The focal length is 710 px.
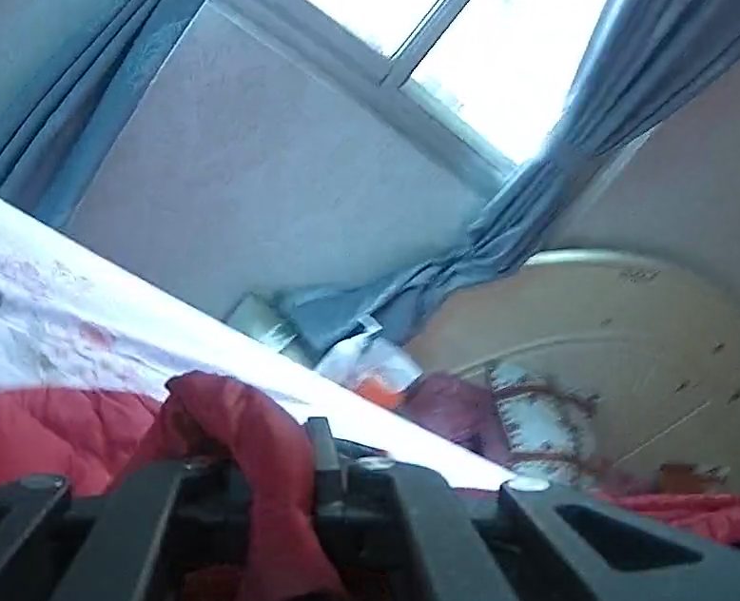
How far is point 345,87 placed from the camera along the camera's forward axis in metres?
1.418

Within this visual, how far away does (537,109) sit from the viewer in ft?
5.157

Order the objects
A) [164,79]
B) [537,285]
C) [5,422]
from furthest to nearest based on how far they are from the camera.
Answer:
1. [537,285]
2. [164,79]
3. [5,422]

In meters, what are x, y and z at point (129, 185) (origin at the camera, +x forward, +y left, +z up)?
(1.378, 0.487, 0.233)

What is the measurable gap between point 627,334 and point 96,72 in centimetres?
145.2

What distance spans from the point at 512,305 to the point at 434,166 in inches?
15.27

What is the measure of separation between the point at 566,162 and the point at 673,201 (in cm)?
42.5

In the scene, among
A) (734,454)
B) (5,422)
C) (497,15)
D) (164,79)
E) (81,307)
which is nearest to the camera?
(5,422)

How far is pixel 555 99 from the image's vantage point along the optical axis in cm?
155.7

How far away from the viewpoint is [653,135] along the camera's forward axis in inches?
62.98

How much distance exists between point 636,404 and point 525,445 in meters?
0.536

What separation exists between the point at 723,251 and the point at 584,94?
0.727 m

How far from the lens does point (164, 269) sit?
4.904 feet

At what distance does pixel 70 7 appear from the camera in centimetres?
115.5

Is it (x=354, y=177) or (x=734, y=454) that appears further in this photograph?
(x=734, y=454)

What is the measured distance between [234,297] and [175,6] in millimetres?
691

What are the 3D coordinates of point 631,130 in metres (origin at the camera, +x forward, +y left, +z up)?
(1.487, -0.592, 0.370)

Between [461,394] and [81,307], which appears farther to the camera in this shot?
[461,394]

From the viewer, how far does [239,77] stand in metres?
1.335

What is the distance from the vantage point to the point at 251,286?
1.569 meters

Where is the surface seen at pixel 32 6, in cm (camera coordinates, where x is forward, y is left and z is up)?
(113.4, 61.8, 54.8)

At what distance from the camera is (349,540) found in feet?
0.344

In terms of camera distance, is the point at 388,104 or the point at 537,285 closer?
the point at 388,104
